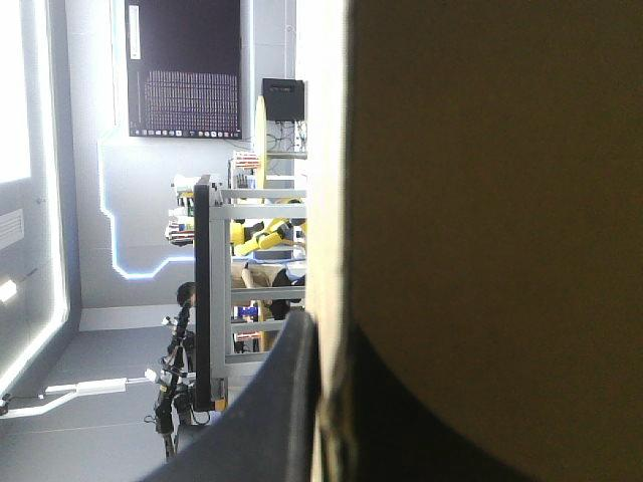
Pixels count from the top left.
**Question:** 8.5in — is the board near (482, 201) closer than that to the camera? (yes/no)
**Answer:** yes

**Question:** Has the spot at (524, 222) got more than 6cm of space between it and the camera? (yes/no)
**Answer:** yes

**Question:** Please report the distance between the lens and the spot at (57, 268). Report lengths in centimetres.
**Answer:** 549.4cm

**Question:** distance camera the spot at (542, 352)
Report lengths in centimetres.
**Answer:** 9.4cm

